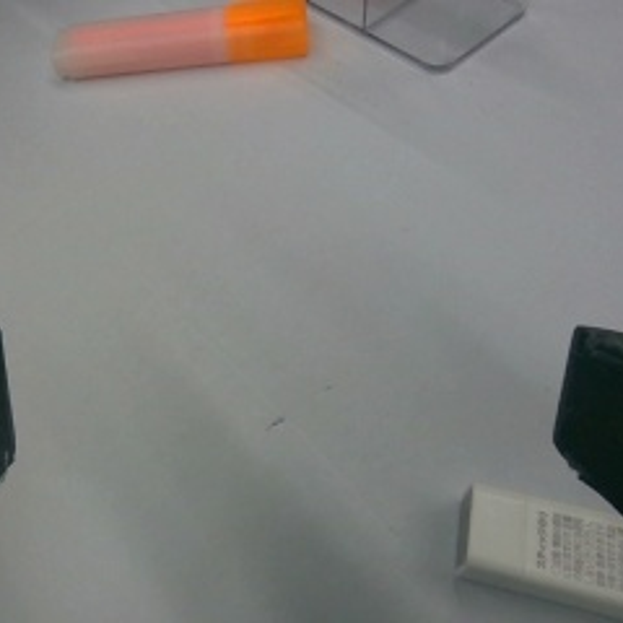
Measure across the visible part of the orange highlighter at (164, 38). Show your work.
Physical span ≈ 11.4 cm
Edges: (54, 50), (307, 24)
Apparent span = √((307 − 54)² + (50 − 24)²) = 254 px
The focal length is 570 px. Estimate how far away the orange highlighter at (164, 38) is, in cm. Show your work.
Depth = focal length × physical span ÷ apparent span = 570 × 11.4 ÷ 254 = 25.6 cm
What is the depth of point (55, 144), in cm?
24.2
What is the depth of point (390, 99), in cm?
22.7
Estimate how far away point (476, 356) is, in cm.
16.8
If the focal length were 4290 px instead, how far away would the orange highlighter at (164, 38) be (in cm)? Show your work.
Depth = focal length × physical span ÷ apparent span = 4290 × 11.4 ÷ 254 = 192.5 cm
